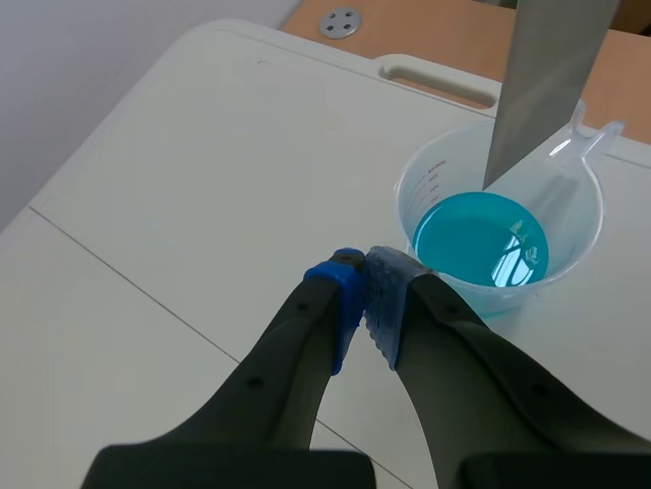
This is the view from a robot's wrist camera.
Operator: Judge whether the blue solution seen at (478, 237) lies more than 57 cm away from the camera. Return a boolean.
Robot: False
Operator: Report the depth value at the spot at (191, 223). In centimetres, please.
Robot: Depth: 32 cm.
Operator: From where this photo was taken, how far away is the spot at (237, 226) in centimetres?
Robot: Roughly 31 cm from the viewpoint.
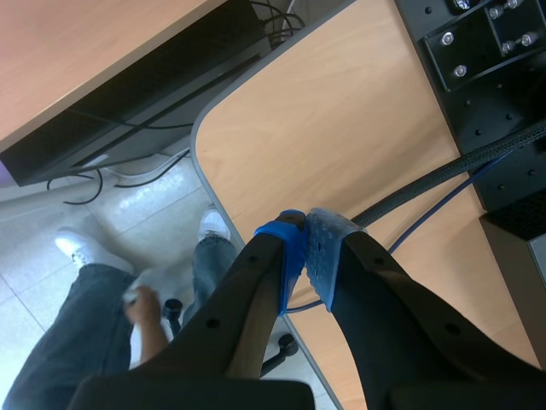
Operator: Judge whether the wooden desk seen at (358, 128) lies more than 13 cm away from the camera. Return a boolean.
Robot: True
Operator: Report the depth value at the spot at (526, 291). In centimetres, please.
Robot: Depth: 32 cm.
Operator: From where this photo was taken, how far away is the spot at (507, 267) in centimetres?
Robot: Roughly 34 cm from the viewpoint.
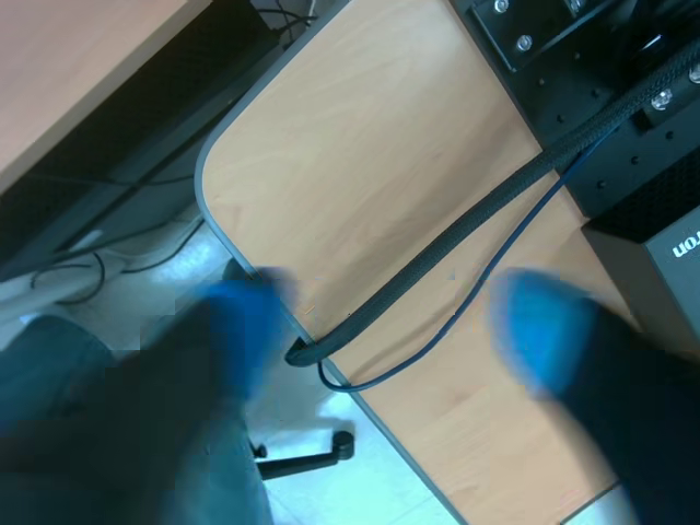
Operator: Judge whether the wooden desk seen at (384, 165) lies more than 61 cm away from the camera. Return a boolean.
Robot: False
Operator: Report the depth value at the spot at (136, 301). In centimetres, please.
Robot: Depth: 111 cm.
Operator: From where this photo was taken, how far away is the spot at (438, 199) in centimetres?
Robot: Roughly 34 cm from the viewpoint.
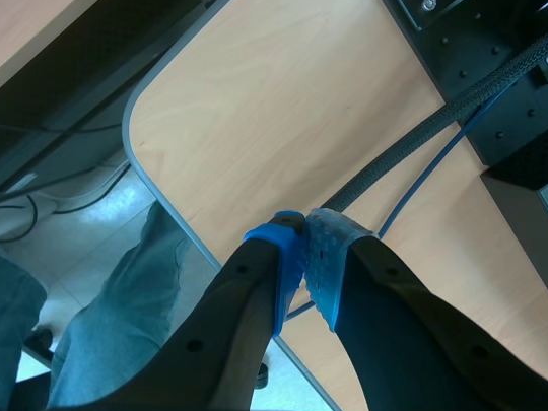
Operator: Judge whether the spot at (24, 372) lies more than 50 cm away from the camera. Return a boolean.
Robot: True
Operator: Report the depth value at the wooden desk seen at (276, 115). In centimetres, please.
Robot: Depth: 33 cm.
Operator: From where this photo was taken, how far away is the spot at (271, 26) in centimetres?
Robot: Roughly 32 cm from the viewpoint.
